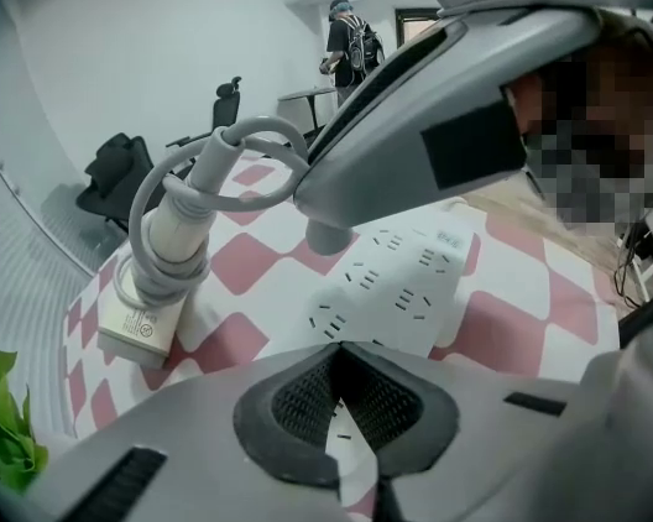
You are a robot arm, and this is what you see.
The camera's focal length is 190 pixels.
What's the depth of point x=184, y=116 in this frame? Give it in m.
1.29
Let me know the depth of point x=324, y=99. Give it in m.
2.46
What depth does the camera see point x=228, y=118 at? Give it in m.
1.29
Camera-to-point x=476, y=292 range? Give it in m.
0.14
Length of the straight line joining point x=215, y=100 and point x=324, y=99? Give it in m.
1.89
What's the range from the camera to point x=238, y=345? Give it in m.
0.15
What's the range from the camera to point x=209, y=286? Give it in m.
0.19
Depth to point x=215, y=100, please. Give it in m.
1.36
